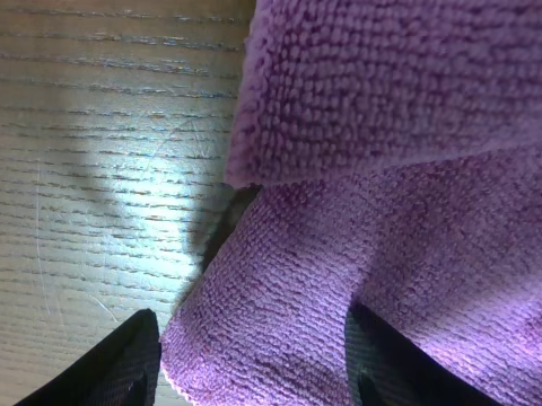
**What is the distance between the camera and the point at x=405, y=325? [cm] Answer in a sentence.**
The depth of the point at x=405, y=325 is 10.0 cm.

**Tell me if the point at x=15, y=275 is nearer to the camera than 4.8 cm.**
No.

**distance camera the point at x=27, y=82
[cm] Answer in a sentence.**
The distance from the camera to the point at x=27, y=82 is 8.9 cm.

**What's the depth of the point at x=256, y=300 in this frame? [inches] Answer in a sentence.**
From where the picture was taken, the point at x=256, y=300 is about 3.9 in away.

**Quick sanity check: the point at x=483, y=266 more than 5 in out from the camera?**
No.

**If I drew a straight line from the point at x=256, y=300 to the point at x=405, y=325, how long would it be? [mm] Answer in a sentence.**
The distance separating the point at x=256, y=300 and the point at x=405, y=325 is roughly 40 mm.

